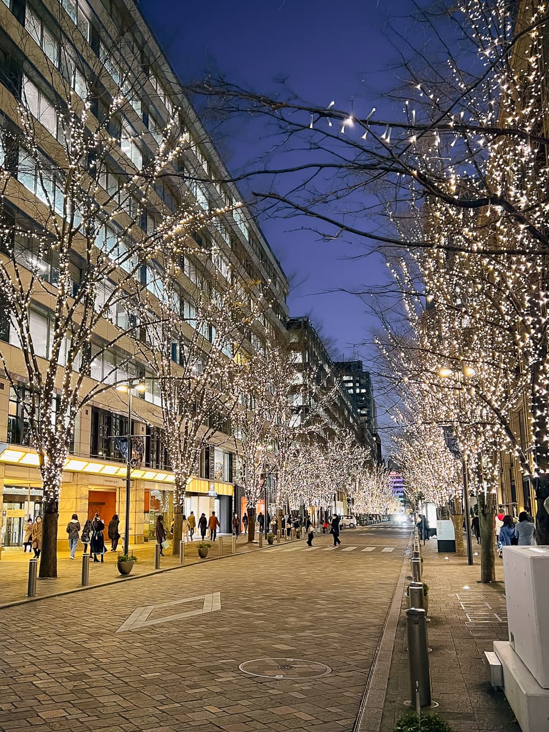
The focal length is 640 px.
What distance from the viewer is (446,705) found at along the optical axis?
20.0ft

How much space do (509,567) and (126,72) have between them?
1649 cm

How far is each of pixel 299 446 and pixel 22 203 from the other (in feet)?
111

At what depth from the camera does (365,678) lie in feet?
24.4

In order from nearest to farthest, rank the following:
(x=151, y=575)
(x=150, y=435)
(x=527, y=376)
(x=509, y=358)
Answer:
(x=527, y=376)
(x=509, y=358)
(x=151, y=575)
(x=150, y=435)

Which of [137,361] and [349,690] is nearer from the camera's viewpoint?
[349,690]

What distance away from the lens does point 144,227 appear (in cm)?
3979

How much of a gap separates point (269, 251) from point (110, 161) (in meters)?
41.8

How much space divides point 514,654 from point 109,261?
17544mm

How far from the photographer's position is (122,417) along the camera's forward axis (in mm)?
36417

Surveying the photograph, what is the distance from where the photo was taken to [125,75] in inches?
682

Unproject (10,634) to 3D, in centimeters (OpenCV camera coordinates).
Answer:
(-431, 438, 1011)

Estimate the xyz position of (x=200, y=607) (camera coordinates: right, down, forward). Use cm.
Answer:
(-153, 502, 1303)

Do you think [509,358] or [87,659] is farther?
[509,358]

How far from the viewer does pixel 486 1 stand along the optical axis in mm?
7148

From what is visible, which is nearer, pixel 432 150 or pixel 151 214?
pixel 432 150

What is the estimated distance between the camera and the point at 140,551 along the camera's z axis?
3150 centimetres

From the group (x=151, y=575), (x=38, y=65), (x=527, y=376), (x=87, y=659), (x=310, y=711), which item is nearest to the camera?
(x=310, y=711)

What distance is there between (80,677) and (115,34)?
3417cm

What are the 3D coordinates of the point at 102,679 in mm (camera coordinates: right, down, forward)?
(-2021, 3679, 7282)

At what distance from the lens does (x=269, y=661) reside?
26.8ft

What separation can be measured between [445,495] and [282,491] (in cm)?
1211

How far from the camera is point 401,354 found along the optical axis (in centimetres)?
2112
